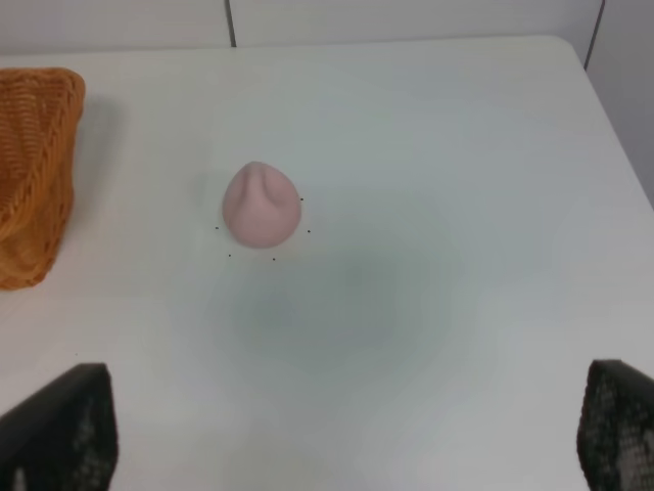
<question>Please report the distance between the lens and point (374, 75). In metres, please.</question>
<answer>0.640</answer>
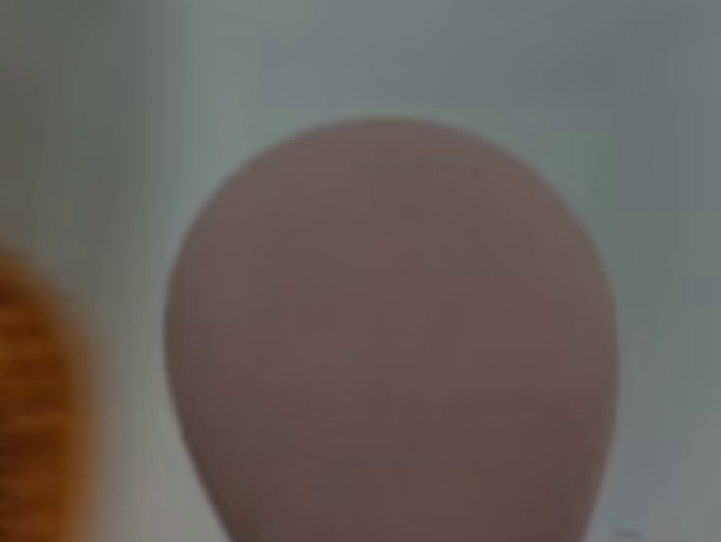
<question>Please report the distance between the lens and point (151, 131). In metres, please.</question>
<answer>0.347</answer>
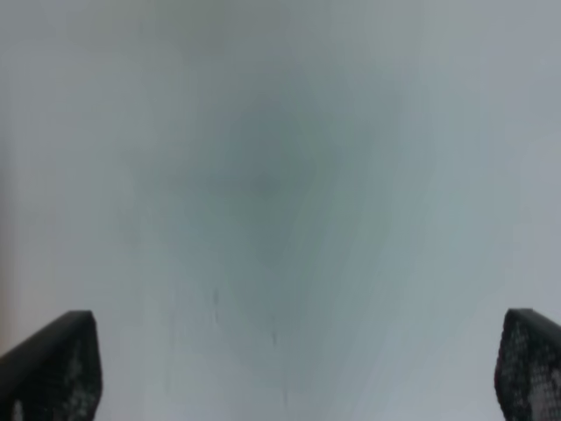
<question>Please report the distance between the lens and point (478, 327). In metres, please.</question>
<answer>0.366</answer>
